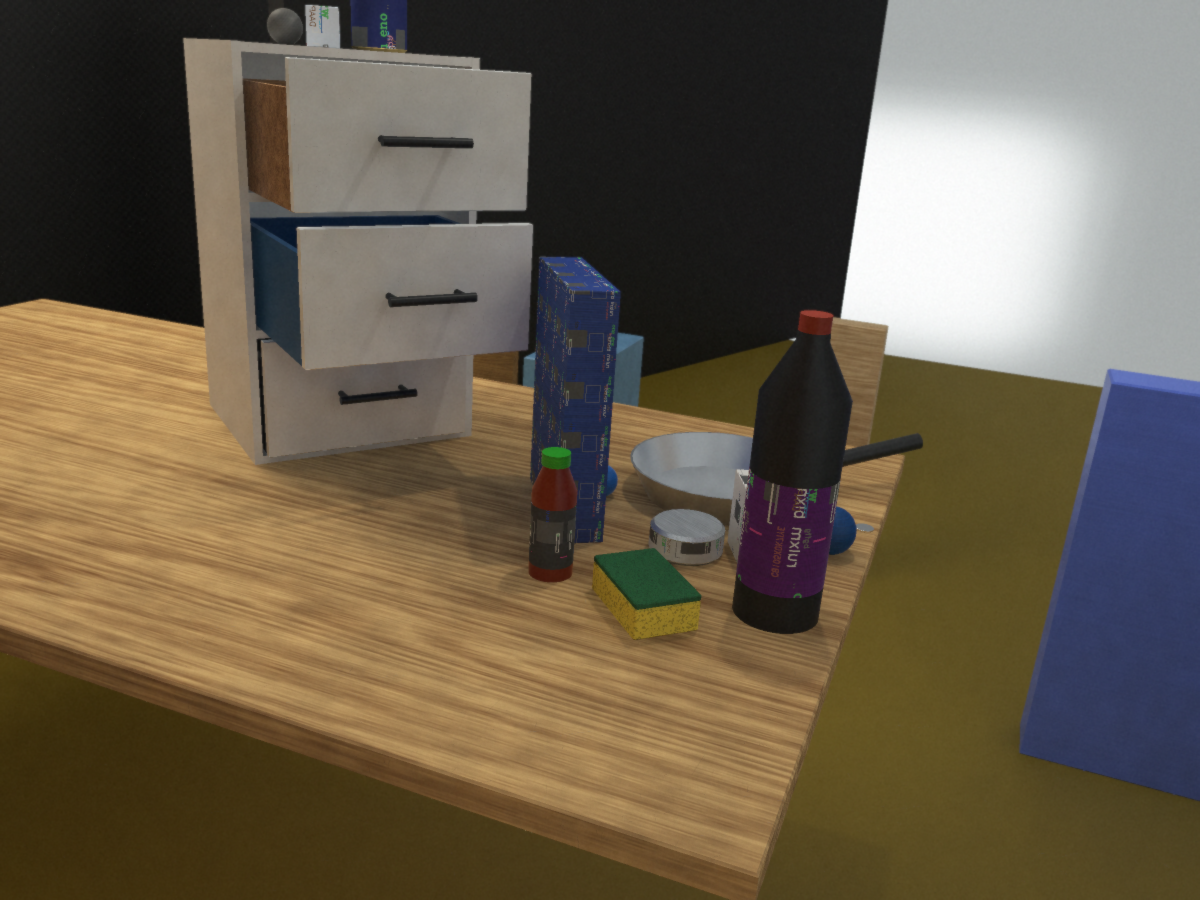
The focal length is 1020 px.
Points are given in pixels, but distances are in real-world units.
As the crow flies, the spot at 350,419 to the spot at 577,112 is 2.95 m.
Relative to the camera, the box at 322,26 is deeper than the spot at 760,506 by 0.25 m.
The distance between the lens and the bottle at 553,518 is 1.05 m.
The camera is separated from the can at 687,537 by 1.12 m.
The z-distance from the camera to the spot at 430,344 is 1.19 m.
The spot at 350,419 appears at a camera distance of 1.36 m.
